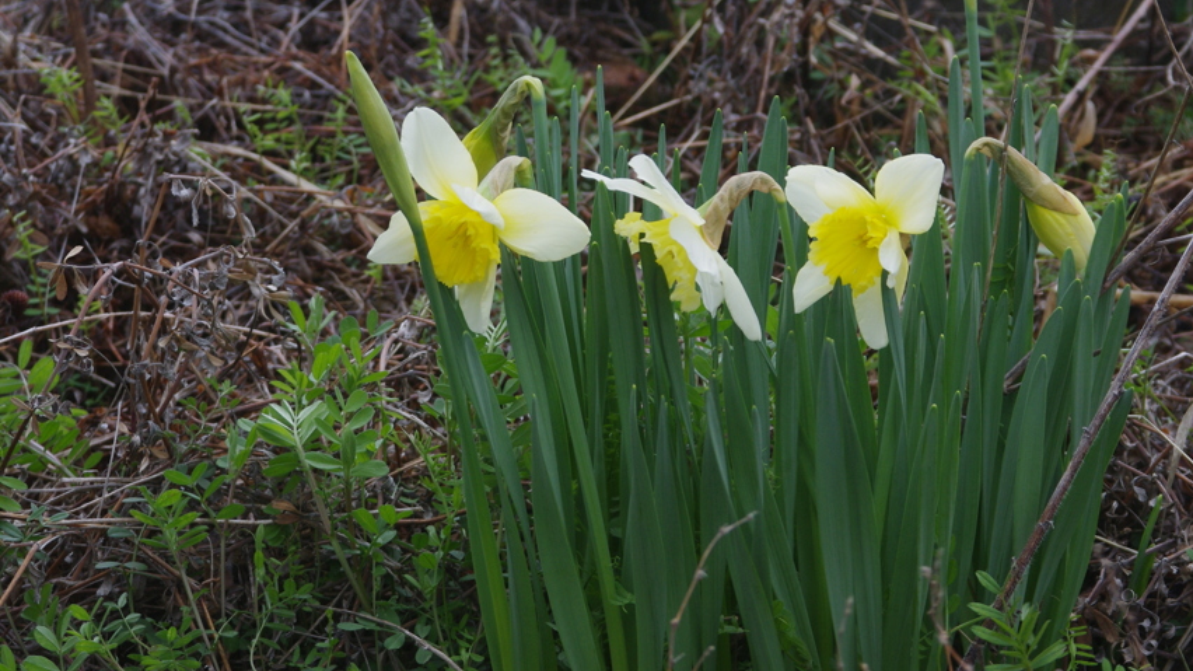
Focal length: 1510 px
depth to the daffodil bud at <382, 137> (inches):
23.1
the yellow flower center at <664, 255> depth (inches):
24.6
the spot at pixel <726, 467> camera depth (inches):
26.2
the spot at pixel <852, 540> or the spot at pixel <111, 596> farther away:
spot at pixel <111, 596>
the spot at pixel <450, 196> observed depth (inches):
24.3
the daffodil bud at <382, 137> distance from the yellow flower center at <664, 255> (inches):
4.8
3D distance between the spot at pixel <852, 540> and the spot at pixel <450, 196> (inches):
9.0
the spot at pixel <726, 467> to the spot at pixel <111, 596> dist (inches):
15.4
